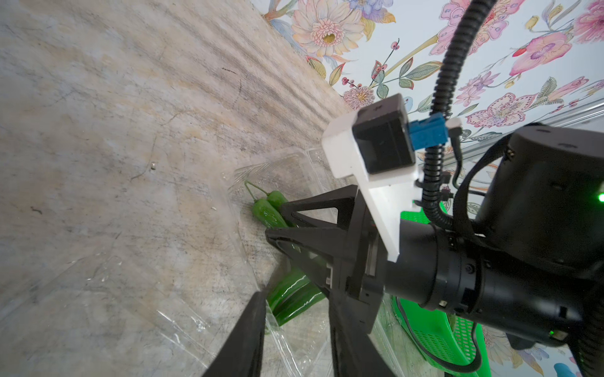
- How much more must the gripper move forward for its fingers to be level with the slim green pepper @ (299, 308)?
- 6.1 cm
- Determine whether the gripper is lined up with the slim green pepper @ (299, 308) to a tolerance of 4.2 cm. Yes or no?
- no
